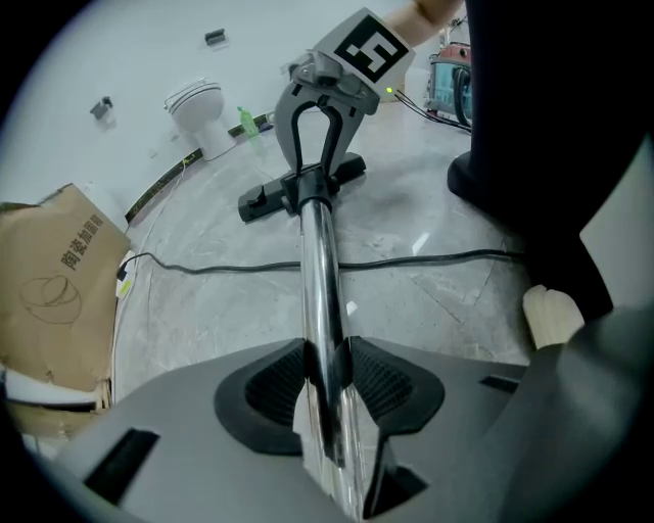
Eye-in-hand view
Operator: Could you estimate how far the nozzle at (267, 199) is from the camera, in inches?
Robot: 9.8 in.
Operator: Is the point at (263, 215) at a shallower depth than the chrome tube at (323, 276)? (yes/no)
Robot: No.
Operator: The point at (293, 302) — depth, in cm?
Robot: 17.2 cm.
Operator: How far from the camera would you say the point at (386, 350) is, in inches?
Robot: 3.0 in.
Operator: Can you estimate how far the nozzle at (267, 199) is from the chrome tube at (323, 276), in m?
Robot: 0.205 m.
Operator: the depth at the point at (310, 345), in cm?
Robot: 9.9 cm.
